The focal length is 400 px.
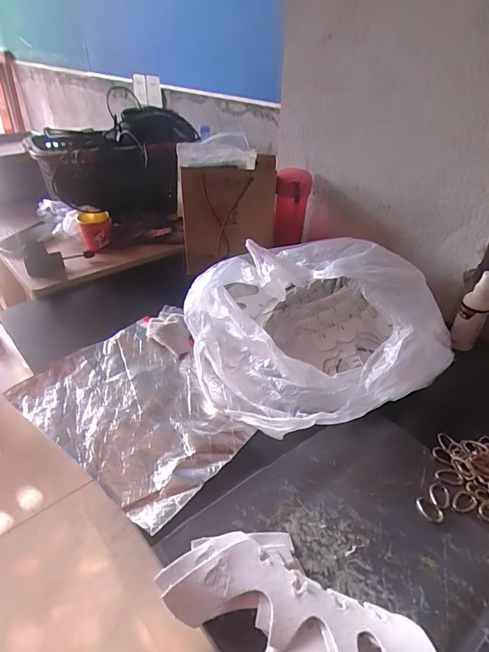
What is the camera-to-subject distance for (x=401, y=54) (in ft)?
2.066

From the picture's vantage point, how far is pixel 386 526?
411 millimetres

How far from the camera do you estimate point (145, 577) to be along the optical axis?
1.030 metres

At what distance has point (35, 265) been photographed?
2.686 ft

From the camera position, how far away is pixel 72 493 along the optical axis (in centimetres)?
121.0

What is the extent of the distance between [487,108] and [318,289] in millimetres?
342

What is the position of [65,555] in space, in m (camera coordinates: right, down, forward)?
(-0.488, 0.627, 1.097)

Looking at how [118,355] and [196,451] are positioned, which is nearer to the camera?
[196,451]

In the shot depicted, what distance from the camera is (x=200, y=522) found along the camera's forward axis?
39.9cm

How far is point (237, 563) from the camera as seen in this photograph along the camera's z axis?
0.354 m

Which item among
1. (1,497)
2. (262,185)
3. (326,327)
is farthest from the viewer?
(1,497)

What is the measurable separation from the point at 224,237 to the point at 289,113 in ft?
1.109

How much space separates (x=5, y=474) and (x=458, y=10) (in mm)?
1588

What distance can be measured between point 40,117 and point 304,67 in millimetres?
2208

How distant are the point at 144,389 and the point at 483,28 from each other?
664mm

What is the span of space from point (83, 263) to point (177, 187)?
1.111 ft

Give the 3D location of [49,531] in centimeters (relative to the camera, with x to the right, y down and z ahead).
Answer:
(-55.5, 58.6, 114.4)

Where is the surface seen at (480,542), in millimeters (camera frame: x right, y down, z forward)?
(235, 215, 399)

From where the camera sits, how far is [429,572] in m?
0.374

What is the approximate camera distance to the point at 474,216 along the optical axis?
0.627 metres

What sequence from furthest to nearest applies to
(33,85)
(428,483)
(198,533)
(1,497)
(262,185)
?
(33,85)
(1,497)
(262,185)
(428,483)
(198,533)

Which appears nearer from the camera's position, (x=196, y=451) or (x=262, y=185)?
(x=196, y=451)

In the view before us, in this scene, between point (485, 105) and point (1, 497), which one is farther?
point (1, 497)
